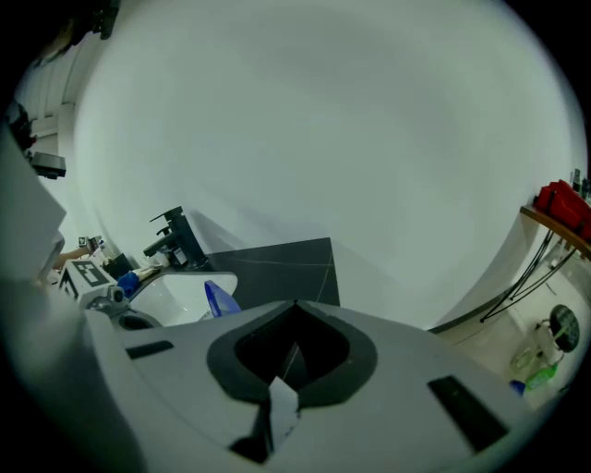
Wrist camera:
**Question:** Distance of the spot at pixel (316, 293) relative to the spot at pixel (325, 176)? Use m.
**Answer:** 0.227 metres

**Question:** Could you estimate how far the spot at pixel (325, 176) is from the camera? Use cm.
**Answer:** 27.9 centimetres

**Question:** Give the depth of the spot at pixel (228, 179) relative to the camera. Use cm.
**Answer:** 30.7 centimetres

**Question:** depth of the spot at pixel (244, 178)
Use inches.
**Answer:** 11.9 inches

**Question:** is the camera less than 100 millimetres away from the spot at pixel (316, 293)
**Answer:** No

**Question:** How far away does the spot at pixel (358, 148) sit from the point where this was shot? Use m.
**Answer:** 0.243 metres

